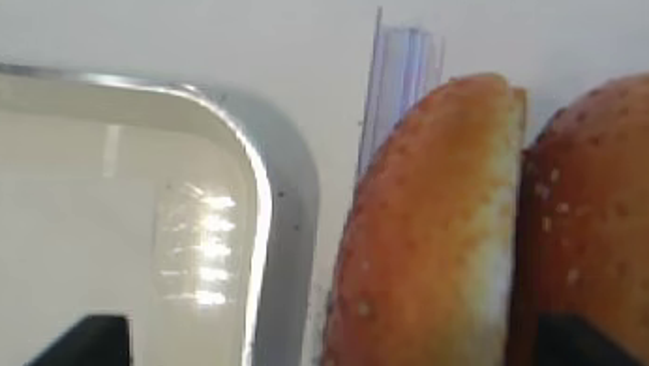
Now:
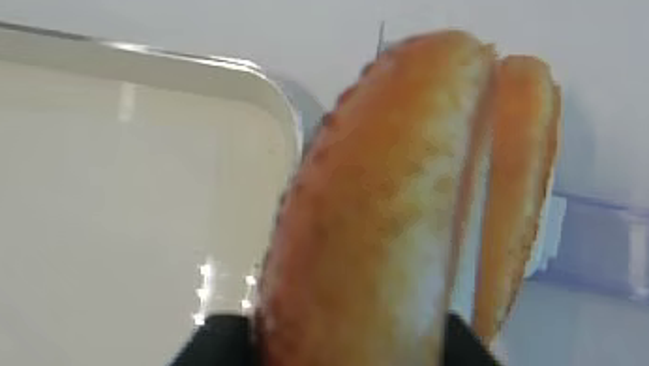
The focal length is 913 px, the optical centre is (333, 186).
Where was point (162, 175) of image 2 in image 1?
[72, 246]
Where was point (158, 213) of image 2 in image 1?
[71, 302]
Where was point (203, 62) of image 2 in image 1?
[111, 84]
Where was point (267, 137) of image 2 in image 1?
[220, 183]
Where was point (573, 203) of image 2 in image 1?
out of view
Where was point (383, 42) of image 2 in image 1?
[384, 28]
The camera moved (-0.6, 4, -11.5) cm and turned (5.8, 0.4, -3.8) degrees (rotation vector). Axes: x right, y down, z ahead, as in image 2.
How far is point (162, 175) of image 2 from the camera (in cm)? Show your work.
Same point in image 1: (72, 246)
Lens distortion: small
With the camera's turn undone = (72, 246) rotated by (-5.8, -0.4, 3.8) degrees = (56, 322)
Parallax in y = 322 − 175 = 147 px
Pixels from centre = 322 − 186 = 136 px
Depth = (focal length × move down − pixels from centre × move ahead) / parallax = (913 × 4 − 136 × (-11.5)) / 147 = (3652 − (-1564)) / 147 = 5216 / 147 = 35.5 cm
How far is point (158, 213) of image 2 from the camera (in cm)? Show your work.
Same point in image 1: (71, 302)
Lens distortion: small
With the camera's turn undone = (71, 302) rotated by (-5.8, -0.4, 3.8) degrees = (49, 379)
Parallax in y = 379 − 213 = 166 px
Pixels from centre = 379 − 186 = 193 px
Depth = (focal length × move down − pixels from centre × move ahead) / parallax = (913 × 4 − 193 × (-11.5)) / 166 = (3652 − (-2219.5)) / 166 = 5871.5 / 166 = 35.4 cm
